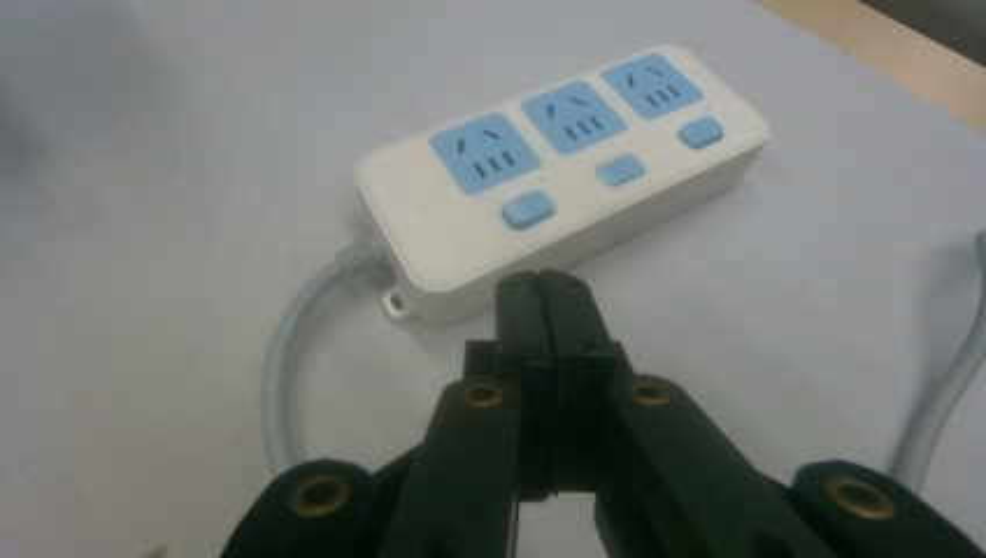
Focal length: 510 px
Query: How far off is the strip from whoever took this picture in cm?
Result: The strip sits about 19.5 cm away.
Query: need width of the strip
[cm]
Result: That'd be about 7.3 cm.
